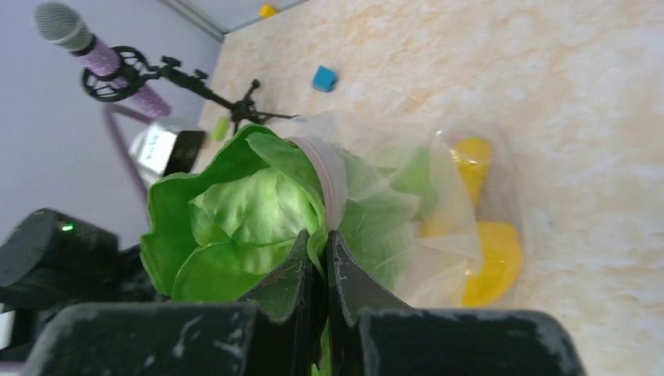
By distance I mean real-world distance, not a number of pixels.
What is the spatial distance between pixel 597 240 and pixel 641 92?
0.465ft

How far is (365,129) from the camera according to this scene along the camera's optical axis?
1.557ft

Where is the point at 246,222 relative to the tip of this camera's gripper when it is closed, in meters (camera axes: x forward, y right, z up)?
(0.002, -0.034, 0.006)

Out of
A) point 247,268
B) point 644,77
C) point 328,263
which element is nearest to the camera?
point 328,263

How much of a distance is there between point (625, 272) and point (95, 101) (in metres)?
0.88

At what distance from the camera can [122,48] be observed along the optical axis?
1.660ft

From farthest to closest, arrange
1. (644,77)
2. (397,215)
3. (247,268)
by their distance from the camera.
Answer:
(644,77) > (397,215) > (247,268)

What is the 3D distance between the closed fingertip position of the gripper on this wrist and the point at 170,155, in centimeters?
16.3

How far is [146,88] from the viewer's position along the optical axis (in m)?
0.55

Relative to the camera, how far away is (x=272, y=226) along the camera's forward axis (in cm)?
14.7

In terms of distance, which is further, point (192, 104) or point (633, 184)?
point (192, 104)

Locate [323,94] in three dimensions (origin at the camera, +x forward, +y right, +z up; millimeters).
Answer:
(564, -14, 160)

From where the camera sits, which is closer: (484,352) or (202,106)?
(484,352)

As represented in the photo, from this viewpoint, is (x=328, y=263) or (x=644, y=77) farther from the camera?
(x=644, y=77)

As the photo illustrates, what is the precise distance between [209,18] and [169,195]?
0.86 meters

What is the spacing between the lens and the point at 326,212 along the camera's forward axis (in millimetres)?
133

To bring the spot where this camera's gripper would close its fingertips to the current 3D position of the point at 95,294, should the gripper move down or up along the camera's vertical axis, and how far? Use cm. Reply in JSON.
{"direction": "down", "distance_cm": 5.9}

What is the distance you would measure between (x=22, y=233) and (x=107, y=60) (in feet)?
1.09

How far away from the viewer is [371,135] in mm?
454

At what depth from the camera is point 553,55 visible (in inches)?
14.11

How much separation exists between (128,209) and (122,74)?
37.2cm

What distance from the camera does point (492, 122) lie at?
380mm

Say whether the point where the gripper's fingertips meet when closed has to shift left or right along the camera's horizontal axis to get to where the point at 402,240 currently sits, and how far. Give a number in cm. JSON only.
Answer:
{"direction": "right", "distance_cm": 4.4}

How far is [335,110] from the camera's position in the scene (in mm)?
535

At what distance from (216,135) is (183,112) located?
0.19m

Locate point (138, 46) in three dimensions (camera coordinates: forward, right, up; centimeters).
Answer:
(75.1, -43.4, 32.2)

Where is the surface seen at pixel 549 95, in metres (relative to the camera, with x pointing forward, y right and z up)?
(0.351, 0.227, 0.100)
